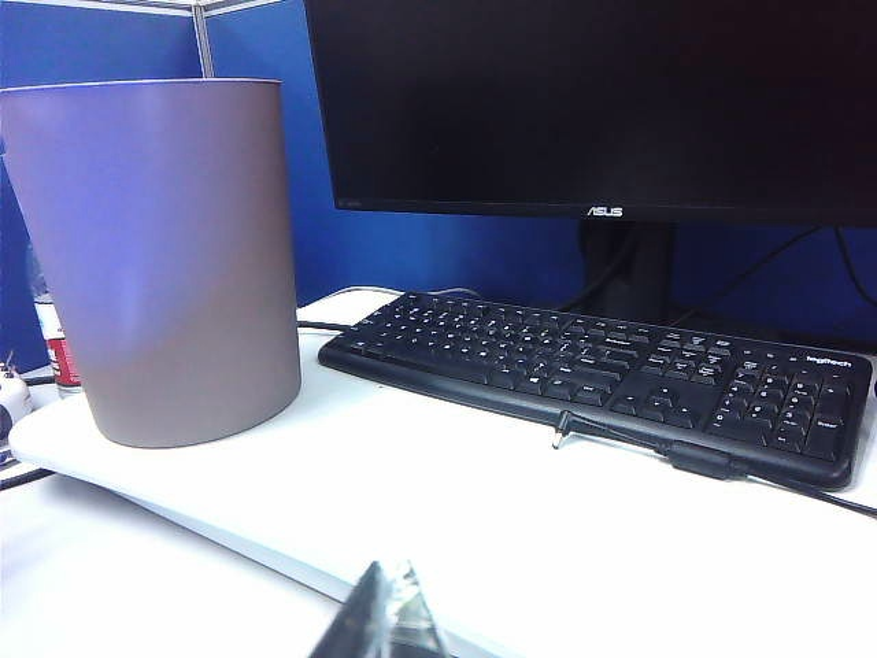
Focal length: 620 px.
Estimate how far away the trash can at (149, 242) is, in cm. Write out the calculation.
Actual size ≈ 25.5 cm
Edges: (138, 81), (165, 447)
Apparent size = √((165 - 138)² + (447 - 81)²) = 367 px
Depth = focal length × actual size / apparent size = 620 × 25.5 / 367 = 43.1 cm
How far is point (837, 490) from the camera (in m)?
0.368
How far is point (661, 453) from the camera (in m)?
0.411
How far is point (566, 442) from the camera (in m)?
0.443
